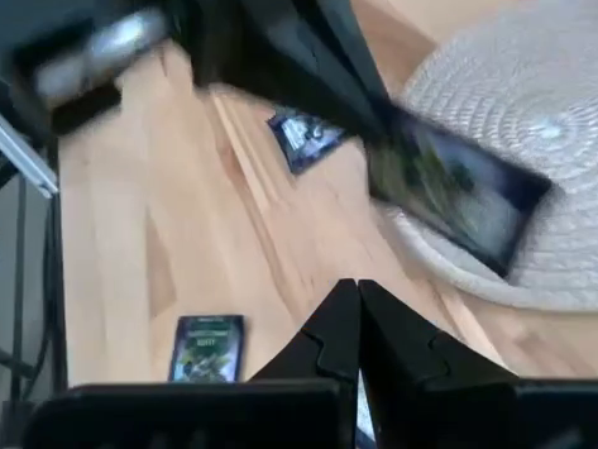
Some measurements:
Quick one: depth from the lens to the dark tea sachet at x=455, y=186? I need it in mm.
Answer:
142
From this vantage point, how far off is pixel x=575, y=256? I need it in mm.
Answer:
185
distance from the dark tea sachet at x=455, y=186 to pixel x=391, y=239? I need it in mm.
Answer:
109
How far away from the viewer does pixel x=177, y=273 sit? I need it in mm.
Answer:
339
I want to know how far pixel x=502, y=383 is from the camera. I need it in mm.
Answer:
37
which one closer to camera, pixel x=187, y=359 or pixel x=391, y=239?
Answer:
pixel x=391, y=239
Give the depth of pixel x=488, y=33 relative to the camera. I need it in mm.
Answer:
264
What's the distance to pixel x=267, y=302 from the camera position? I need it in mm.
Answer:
279
